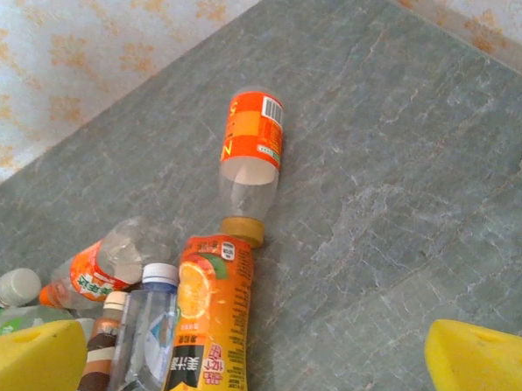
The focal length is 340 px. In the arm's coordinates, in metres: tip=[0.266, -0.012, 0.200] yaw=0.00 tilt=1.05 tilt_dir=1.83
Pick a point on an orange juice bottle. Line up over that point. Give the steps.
Orange juice bottle: at (204, 387)
Spot straight below the gripper: (363, 381)
Error right in the picture ≈ -0.094 m
Error up in the picture ≈ -0.004 m
Picture right, in the arm's axes = (cos(yaw), sin(yaw)) = (cos(0.00), sin(0.00)) = (1.000, 0.000)
Picture up, in the arm's axes = (-sin(yaw), cos(yaw)) = (0.000, 1.000)
Move = error right × picture right + error up × picture up = -0.094 × (1.000, 0.000) + (-0.004) × (0.000, 1.000) = (-0.094, -0.004) m
Goal = tip + move = (0.266, -0.012) + (-0.094, -0.004) = (0.172, -0.016) m
Distance to move = √((-0.094)² + (-0.004)²) = 0.094 m
Lined up before the move (within 0.02 m)? 0.094 ≥ 0.02, so no
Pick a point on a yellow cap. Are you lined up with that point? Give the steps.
Yellow cap: at (247, 229)
Spot straight below the gripper: (363, 381)
Error right in the picture ≈ -0.073 m
Error up in the picture ≈ 0.117 m
Picture right, in the arm's axes = (cos(yaw), sin(yaw)) = (cos(0.00), sin(0.00)) = (1.000, 0.000)
Picture up, in the arm's axes = (-sin(yaw), cos(yaw)) = (0.000, 1.000)
Move = error right × picture right + error up × picture up = -0.073 × (1.000, 0.000) + 0.117 × (0.000, 1.000) = (-0.073, 0.117) m
Goal = tip + move = (0.266, -0.012) + (-0.073, 0.117) = (0.193, 0.105) m
Distance to move = √((-0.073)² + 0.117²) = 0.138 m
Lined up (within 0.02 m)? 0.138 ≥ 0.02, so no
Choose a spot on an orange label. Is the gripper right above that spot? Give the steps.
Orange label: at (253, 130)
Spot straight below the gripper: (363, 381)
Error right in the picture ≈ -0.058 m
Error up in the picture ≈ 0.208 m
Picture right, in the arm's axes = (cos(yaw), sin(yaw)) = (cos(0.00), sin(0.00)) = (1.000, 0.000)
Picture up, in the arm's axes = (-sin(yaw), cos(yaw)) = (0.000, 1.000)
Move = error right × picture right + error up × picture up = -0.058 × (1.000, 0.000) + 0.208 × (0.000, 1.000) = (-0.058, 0.208) m
Goal = tip + move = (0.266, -0.012) + (-0.058, 0.208) = (0.208, 0.196) m
Distance to move = √((-0.058)² + 0.208²) = 0.216 m
Lined up (within 0.02 m)? 0.216 ≥ 0.02, so no
